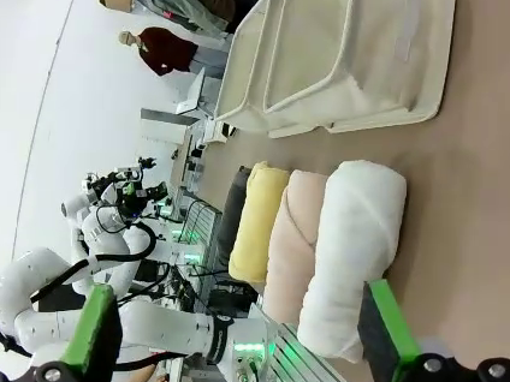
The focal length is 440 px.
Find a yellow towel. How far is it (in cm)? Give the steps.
Position in the image: (267, 181)
Edge pixels: (244, 281), (271, 168)
Span in the image = sqrt((271 - 244)^2 + (281 - 168)^2) = 116 px
True span ≈ 20.6 cm
Depth = focal length * true span / span in the image = 440 * 20.6 / 116 = 78.1 cm
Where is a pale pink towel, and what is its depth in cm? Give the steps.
Position in the image: (294, 234)
Edge pixels: (283, 322), (303, 172)
Span in the image = sqrt((303 - 283)^2 + (322 - 172)^2) = 151 px
True span ≈ 21.1 cm
Depth = focal length * true span / span in the image = 440 * 21.1 / 151 = 61.5 cm
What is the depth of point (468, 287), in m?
0.34
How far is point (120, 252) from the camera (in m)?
1.22
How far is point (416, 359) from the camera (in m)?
0.09
